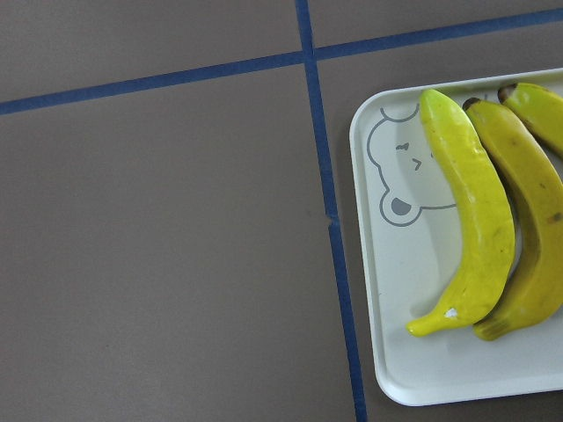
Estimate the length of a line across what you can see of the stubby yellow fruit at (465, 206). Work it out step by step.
Actual span ≈ 16.1 cm
Edges: (458, 327), (470, 123)
Apparent span = √((470 - 458)² + (327 - 123)²) = 204 px
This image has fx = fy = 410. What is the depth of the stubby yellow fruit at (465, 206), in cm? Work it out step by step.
Distance from the camera = focal length × actual span / apparent span = 410 × 16.1 / 204 = 32.4 cm
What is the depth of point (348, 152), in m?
0.340
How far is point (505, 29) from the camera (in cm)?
32.5
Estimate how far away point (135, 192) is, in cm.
35.0
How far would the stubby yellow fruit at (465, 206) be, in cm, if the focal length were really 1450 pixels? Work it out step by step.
Distance from the camera = focal length × actual span / apparent span = 1450 × 16.1 / 204 = 114.4 cm
